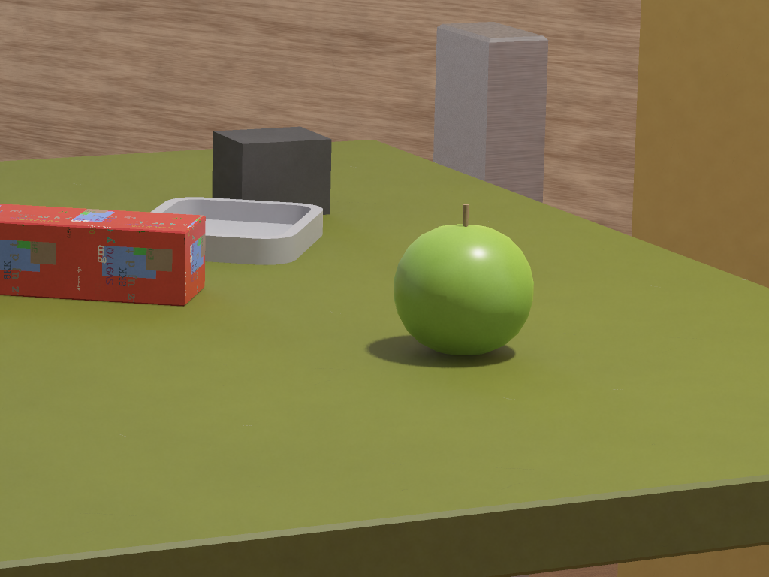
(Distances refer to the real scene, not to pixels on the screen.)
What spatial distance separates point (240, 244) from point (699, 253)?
0.51m

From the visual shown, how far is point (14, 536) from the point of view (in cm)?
120.4

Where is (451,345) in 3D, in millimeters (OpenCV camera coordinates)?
(31, 26, 1485)

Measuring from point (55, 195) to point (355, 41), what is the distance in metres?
2.57

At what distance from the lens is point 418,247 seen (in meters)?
1.49

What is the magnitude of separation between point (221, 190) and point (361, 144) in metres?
0.24

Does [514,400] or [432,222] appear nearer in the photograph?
[514,400]

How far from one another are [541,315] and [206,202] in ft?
0.90

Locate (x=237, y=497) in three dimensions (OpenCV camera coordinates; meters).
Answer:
(-0.057, 0.082, 1.262)

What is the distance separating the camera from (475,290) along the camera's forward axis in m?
1.47

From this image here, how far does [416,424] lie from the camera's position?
1.38m

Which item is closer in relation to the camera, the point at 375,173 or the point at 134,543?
the point at 134,543

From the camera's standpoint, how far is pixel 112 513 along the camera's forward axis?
4.058 feet

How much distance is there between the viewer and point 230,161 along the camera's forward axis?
181.7 centimetres

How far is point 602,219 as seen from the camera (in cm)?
426.4

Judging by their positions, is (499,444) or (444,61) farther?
(444,61)

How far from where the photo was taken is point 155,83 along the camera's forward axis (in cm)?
460.3

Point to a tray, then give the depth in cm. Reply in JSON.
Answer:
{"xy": [252, 228], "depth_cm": 176.9}
